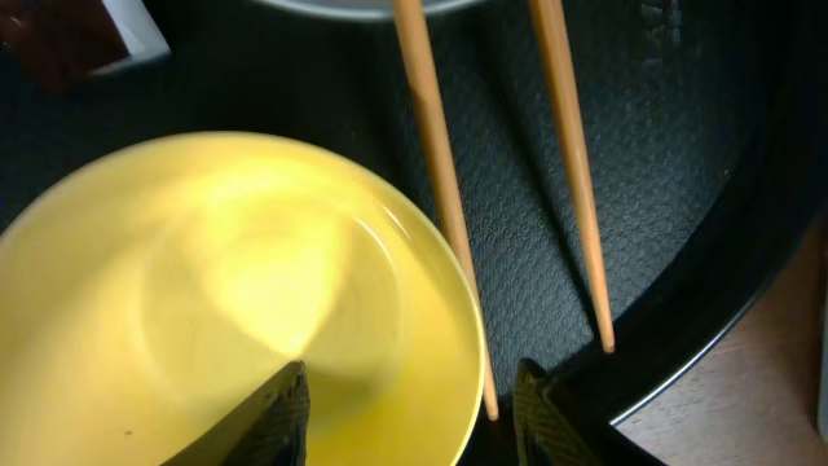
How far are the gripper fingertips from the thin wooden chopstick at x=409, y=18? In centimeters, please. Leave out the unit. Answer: 9.7
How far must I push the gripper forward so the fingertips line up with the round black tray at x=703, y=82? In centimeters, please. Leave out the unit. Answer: 9.2
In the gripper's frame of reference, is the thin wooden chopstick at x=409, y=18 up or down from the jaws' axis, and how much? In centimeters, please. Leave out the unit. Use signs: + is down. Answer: -7.5
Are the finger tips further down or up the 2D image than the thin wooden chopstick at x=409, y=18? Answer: down
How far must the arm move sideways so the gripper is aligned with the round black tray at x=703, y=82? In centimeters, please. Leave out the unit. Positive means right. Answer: +10.7
